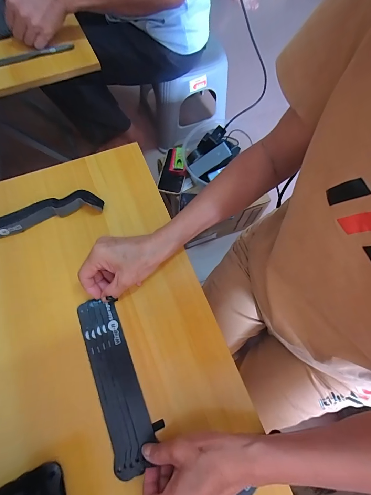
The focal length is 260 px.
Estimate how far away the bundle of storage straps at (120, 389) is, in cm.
31.3
